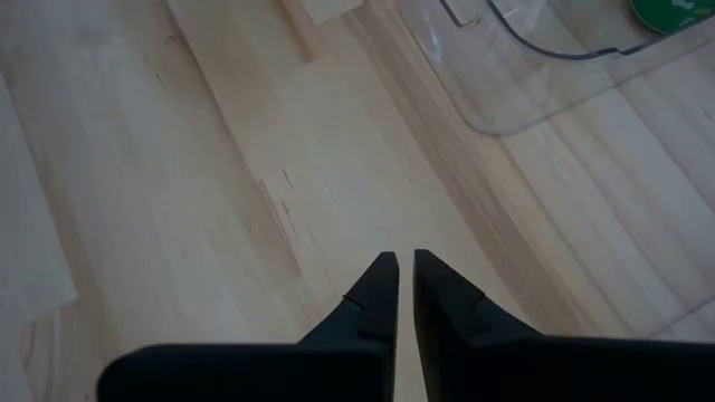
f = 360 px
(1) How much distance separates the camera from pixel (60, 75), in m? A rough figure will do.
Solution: Roughly 0.28 m.
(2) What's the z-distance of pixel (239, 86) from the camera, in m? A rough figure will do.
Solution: The camera is 0.27 m from pixel (239, 86).
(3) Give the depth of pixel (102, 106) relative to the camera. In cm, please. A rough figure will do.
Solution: Close to 27 cm.
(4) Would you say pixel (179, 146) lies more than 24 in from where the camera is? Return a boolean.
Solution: false
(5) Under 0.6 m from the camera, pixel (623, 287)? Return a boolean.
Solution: true
